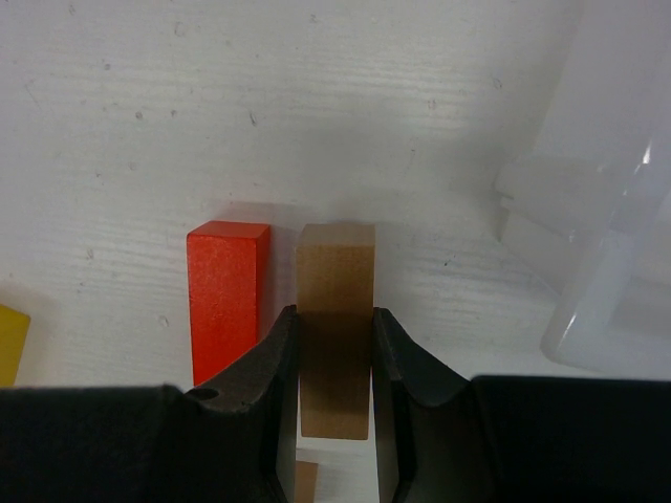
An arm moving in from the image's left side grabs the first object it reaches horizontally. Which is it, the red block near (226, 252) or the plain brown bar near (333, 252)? The red block.
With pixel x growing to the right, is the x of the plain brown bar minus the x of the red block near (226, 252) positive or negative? Positive.
